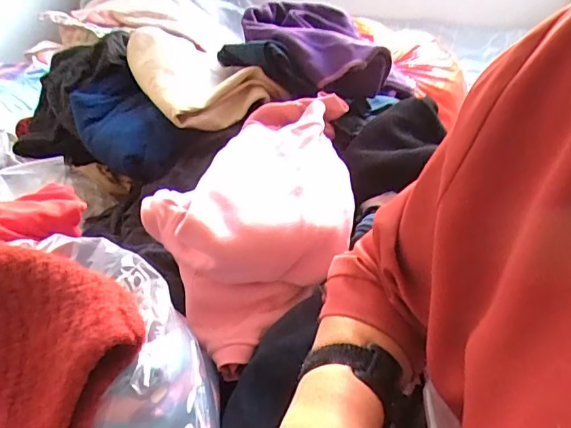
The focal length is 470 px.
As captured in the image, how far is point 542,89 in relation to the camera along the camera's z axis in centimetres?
23.0

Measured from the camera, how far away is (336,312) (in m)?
0.367

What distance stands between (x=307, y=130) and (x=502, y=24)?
0.933 meters

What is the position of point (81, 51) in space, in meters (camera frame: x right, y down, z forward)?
(-0.335, -0.267, 0.761)

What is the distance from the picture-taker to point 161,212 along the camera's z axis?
0.523 meters

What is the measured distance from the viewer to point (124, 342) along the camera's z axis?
341 mm

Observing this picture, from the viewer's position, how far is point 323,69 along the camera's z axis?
2.355 ft

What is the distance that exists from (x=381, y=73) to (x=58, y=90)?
53.1 centimetres

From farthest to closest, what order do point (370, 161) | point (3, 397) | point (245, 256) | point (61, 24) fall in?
point (61, 24), point (370, 161), point (245, 256), point (3, 397)

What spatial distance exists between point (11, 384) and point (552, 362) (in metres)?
0.359

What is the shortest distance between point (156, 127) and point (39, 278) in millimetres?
356

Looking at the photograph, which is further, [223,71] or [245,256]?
[223,71]

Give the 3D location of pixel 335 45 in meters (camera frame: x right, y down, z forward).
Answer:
(0.073, -0.248, 0.701)

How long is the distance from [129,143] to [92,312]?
0.365m

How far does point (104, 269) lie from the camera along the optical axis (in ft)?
1.440

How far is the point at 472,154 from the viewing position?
0.254 metres

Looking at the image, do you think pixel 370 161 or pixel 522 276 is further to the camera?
pixel 370 161

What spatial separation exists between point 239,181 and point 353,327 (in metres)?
0.240

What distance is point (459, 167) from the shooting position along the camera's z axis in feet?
0.855

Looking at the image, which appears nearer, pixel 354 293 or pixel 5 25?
pixel 354 293

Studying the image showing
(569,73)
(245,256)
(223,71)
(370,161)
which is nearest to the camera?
(569,73)

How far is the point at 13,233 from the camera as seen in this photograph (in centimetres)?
49.5

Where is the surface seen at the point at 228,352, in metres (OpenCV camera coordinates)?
(-0.063, 0.150, 0.512)
